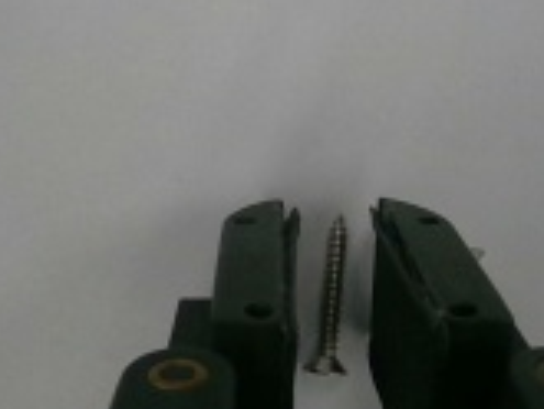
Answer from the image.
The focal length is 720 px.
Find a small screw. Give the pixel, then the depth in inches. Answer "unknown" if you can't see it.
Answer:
(331, 298), 4.2 in
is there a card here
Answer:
no
